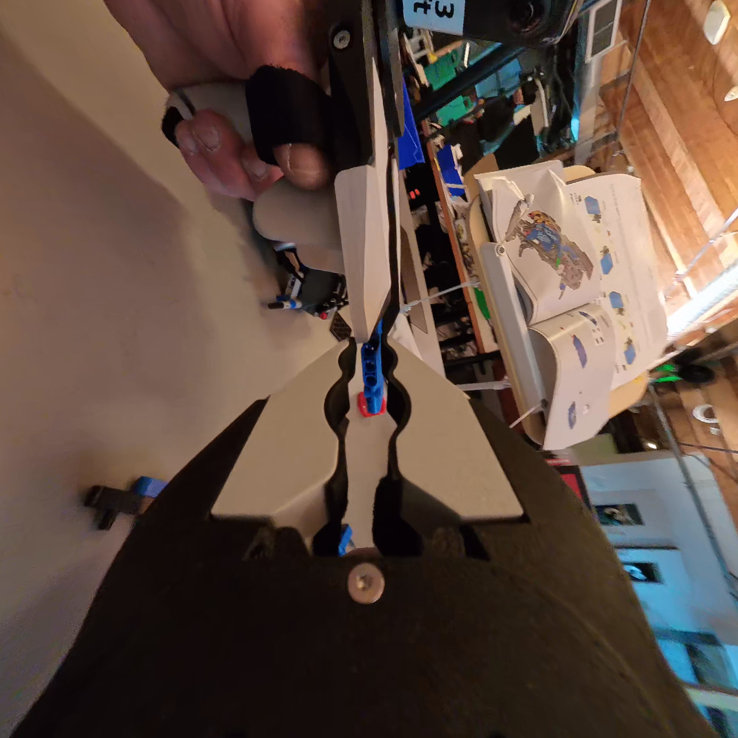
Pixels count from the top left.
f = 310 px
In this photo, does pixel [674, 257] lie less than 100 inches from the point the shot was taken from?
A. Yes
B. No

B.

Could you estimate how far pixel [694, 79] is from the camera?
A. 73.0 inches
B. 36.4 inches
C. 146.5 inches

C.

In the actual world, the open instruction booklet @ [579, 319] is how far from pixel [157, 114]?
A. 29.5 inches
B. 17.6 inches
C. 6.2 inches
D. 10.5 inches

B.

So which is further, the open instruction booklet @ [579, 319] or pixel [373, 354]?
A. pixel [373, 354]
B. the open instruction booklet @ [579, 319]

B.

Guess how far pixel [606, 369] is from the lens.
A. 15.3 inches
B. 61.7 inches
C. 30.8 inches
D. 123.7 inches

A.

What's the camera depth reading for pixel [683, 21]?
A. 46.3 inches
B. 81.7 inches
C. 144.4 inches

C.

